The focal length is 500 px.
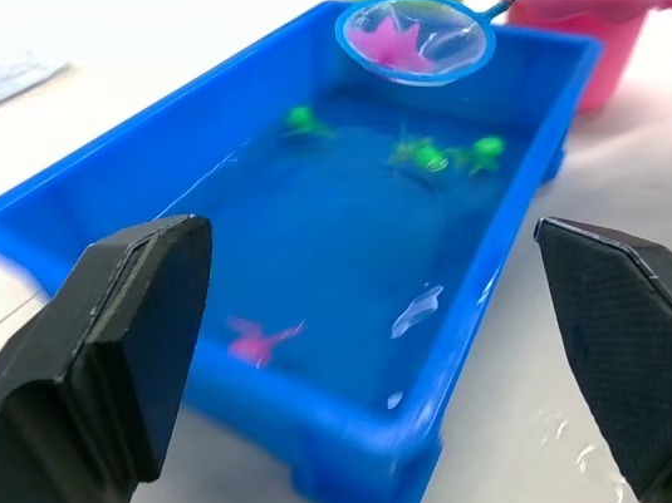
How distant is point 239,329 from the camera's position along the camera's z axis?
22.4 centimetres

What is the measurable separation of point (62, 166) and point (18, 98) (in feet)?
1.038

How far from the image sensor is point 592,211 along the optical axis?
0.295m

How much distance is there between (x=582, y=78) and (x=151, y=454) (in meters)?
0.293

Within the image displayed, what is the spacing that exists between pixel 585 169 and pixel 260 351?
249 millimetres

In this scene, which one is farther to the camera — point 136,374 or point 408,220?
point 408,220

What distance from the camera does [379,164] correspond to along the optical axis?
313 mm

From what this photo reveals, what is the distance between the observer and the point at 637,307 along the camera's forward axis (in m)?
0.067

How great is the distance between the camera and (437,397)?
0.455 feet

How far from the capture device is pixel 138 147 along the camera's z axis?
249 mm

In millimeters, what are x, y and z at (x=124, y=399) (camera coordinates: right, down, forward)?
(-26, 18, 61)

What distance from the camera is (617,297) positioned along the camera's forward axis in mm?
72

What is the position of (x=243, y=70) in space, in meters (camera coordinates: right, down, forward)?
(-0.056, -0.108, 0.296)

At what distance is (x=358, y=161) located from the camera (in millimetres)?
317

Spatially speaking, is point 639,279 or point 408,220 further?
point 408,220

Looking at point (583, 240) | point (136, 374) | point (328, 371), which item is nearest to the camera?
point (136, 374)

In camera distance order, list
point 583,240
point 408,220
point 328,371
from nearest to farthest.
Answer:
1. point 583,240
2. point 328,371
3. point 408,220

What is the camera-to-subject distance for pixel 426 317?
0.735 feet

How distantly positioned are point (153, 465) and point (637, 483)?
67 mm

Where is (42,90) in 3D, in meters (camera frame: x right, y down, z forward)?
(-0.278, -0.152, 0.470)

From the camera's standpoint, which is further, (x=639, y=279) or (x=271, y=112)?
(x=271, y=112)

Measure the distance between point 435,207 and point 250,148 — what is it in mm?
128

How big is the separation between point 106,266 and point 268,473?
14.6 centimetres
